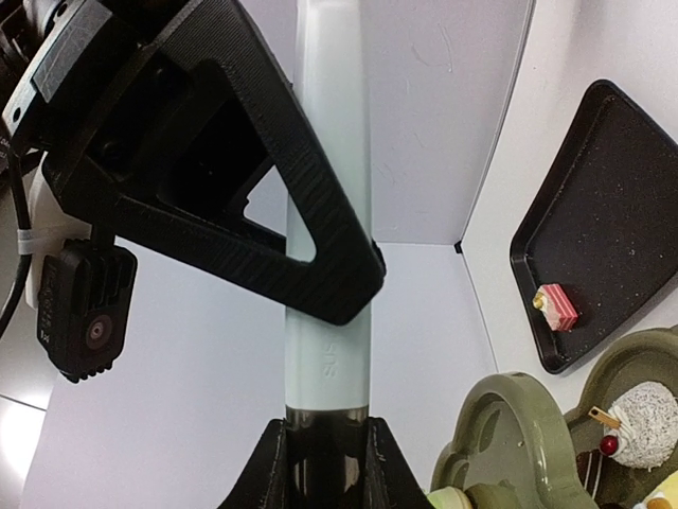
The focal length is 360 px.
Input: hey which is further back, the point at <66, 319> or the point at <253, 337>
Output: the point at <253, 337>
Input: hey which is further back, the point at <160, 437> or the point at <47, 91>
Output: the point at <160, 437>
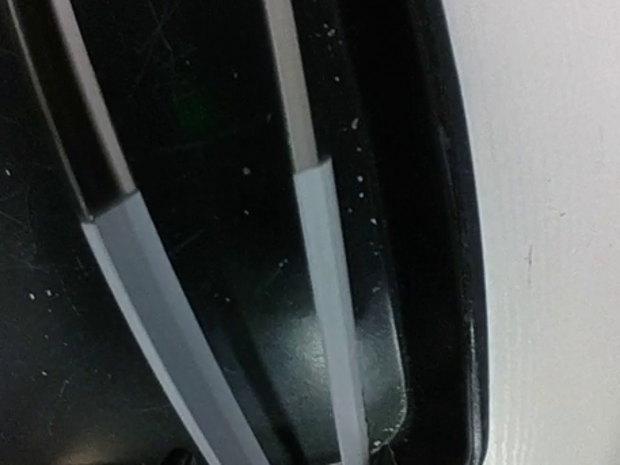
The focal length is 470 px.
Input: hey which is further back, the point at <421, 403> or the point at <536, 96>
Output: the point at <421, 403>
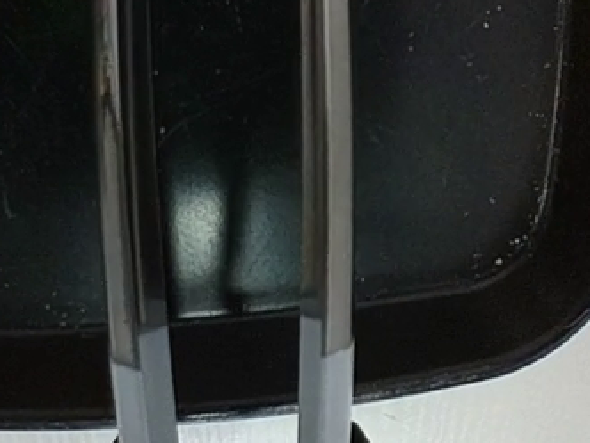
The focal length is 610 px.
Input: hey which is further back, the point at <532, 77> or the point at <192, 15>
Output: the point at <532, 77>
